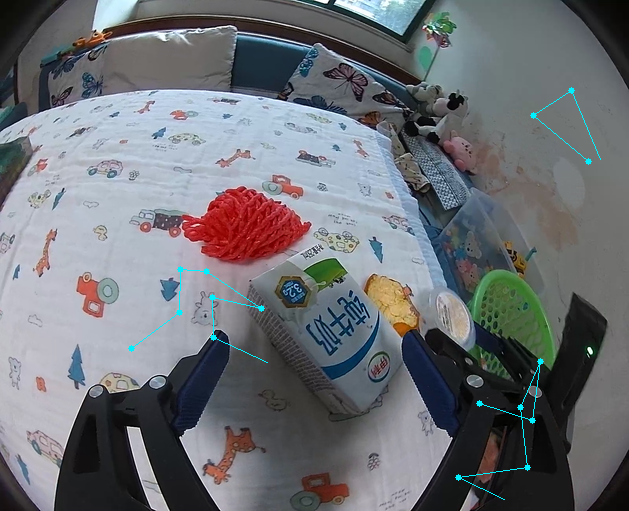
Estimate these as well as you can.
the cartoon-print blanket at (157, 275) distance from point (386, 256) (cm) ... 22.3
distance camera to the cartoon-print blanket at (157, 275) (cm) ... 15.9
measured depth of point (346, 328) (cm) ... 15.0
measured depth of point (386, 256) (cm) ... 25.7
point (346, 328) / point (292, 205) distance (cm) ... 14.6
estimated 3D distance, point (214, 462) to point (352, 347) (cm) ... 12.3
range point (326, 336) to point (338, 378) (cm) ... 2.6
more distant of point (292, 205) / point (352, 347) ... point (292, 205)
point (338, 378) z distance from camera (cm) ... 13.0
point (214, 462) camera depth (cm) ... 10.9
